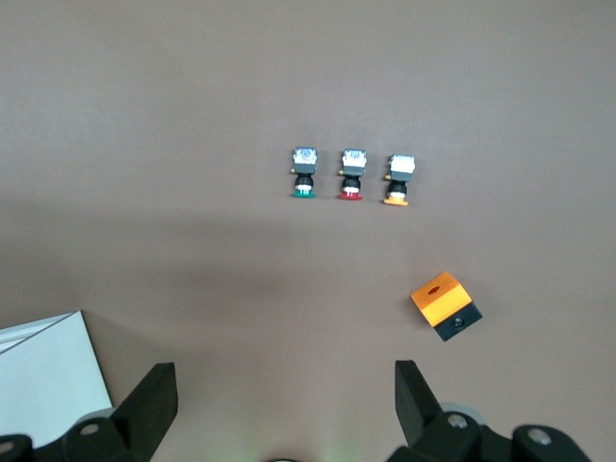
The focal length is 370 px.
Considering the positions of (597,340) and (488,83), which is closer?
(488,83)

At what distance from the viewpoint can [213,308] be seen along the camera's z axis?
2.149 ft

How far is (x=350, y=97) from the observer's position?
587 millimetres

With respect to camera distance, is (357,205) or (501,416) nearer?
(357,205)

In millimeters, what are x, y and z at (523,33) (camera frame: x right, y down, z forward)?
(323, -302, 559)

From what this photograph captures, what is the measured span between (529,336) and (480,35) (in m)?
0.500

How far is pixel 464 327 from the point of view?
0.561m

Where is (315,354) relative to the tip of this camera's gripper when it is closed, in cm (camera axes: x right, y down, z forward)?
(2.0, 15.7, 49.8)

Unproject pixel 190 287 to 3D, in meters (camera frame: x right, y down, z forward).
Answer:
(-0.210, 0.096, 0.650)

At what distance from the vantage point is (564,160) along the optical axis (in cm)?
58.7

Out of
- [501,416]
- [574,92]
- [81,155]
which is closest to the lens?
[574,92]

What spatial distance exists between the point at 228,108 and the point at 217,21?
0.432 ft

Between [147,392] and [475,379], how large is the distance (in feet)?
2.177

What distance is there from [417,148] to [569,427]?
0.570 m

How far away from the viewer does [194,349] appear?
67.0 cm

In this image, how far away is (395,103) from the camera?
23.03 inches

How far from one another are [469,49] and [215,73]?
397 mm

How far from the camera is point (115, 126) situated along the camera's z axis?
611 millimetres

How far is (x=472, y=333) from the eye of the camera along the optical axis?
641 mm

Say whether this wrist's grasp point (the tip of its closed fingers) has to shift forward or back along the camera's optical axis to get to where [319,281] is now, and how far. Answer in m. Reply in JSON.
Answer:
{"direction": "forward", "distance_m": 0.475}

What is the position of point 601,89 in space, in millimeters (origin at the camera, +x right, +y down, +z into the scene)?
(447, -221, 567)

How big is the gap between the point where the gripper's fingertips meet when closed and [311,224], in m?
0.465

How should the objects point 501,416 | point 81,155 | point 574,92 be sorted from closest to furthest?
point 574,92 < point 81,155 < point 501,416

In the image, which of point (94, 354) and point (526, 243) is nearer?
point (526, 243)

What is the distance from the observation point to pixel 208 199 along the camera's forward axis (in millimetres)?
624

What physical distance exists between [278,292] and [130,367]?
1.031 ft

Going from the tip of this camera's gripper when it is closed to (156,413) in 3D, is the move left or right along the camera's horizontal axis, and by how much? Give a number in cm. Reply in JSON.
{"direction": "left", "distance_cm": 4.4}
